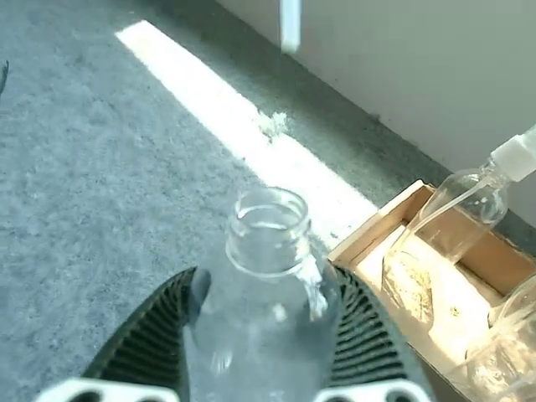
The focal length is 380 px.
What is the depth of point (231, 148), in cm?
33.9
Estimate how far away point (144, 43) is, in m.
0.427
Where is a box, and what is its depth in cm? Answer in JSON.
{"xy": [494, 267], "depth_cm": 30.4}
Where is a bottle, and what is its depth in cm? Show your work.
Pixel: (467, 204)
Endpoints: (396, 315), (501, 144)
Size in pixels = √((501 − 396)² + (315 − 144)²) = 201 px
Actual size ≈ 12.8 cm
Distance from the camera = focal length × actual size ÷ size in pixels = 380 × 12.8 ÷ 201 = 24.2 cm
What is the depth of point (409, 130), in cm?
45.8
